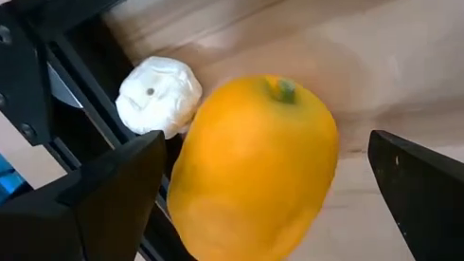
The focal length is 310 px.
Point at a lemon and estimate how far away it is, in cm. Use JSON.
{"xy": [255, 168], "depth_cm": 8.4}
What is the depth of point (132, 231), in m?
0.08
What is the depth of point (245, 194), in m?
0.09
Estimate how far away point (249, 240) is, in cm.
8.8
